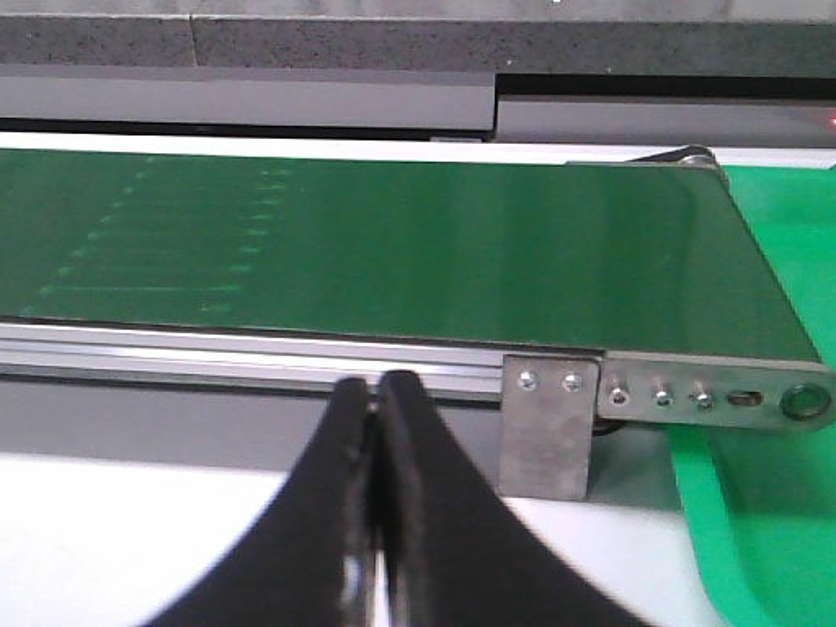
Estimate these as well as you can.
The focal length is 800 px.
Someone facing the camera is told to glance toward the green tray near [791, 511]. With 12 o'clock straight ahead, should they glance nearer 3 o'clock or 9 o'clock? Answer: 9 o'clock
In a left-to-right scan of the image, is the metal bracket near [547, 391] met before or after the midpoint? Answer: after
